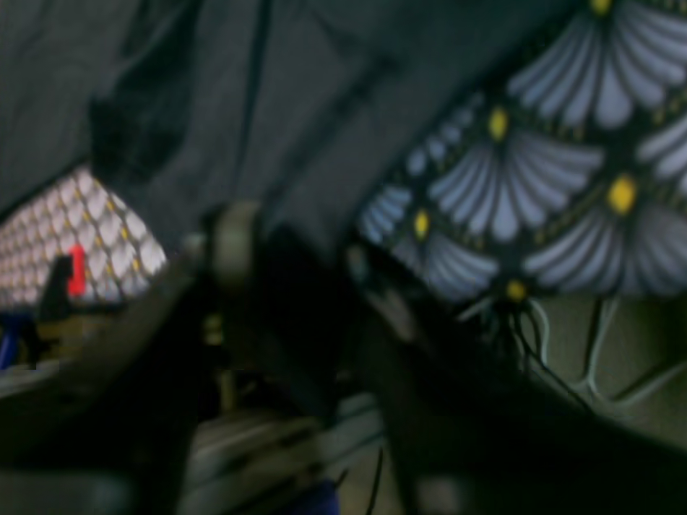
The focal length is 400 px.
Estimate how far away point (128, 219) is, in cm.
21.8
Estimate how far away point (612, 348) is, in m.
0.652
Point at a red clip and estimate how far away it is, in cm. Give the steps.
Pixel: (76, 282)
Edge pixels: (77, 245), (77, 296)
Size in pixels = 296 - 245 = 51 px
True size: about 3.5 cm
Distance from the camera = focal length * true size / size in pixels = 400 * 3.5 / 51 = 27.5 cm
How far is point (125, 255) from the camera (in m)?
0.218
